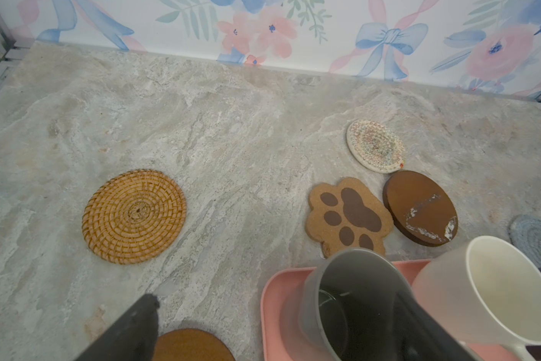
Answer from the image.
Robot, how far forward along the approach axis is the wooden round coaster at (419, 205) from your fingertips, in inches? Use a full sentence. The along-axis distance from the fingertips to the wooden round coaster at (419, 205) works out to 9.2 inches.
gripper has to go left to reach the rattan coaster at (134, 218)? yes
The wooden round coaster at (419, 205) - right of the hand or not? yes
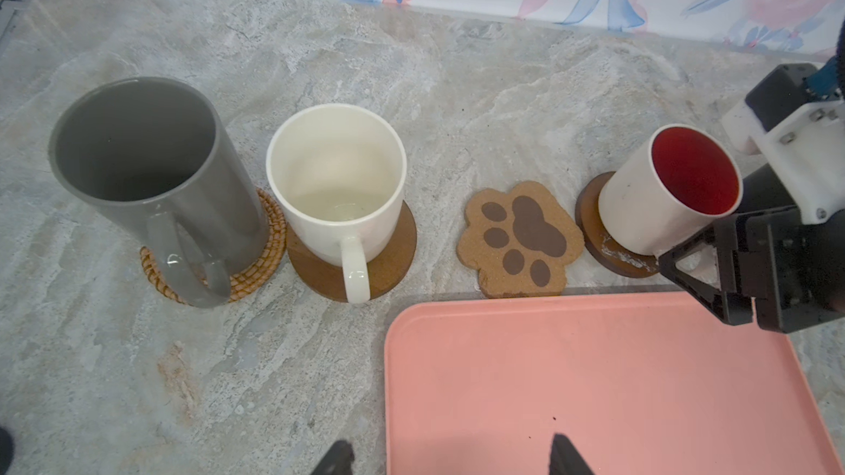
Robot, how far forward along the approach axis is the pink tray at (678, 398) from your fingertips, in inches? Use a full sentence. The along-axis distance from the fingertips to the pink tray works out to 6.2 inches.
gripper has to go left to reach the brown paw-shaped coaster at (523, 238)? no
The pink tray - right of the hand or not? yes
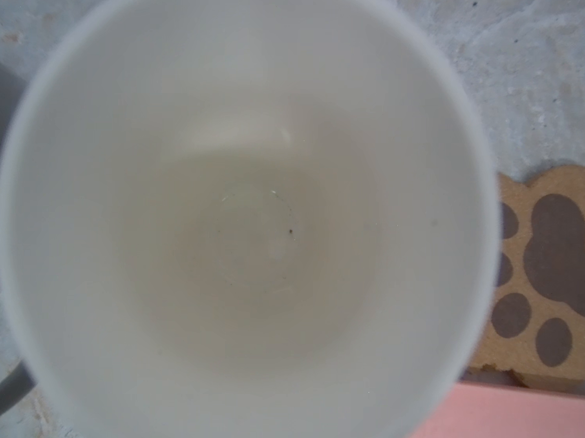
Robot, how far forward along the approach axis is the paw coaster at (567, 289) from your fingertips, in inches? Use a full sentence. The along-axis distance from the fingertips to the paw coaster works out to 2.1 inches.
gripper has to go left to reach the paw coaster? no
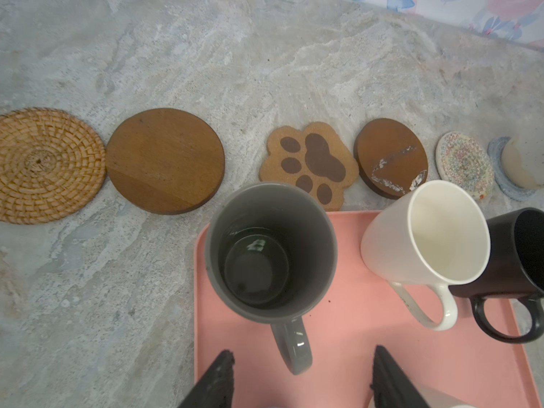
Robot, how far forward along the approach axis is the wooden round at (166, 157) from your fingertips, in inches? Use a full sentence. The along-axis distance from the fingertips to the wooden round at (166, 157) works out to 7.1 inches.
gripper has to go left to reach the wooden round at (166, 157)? yes
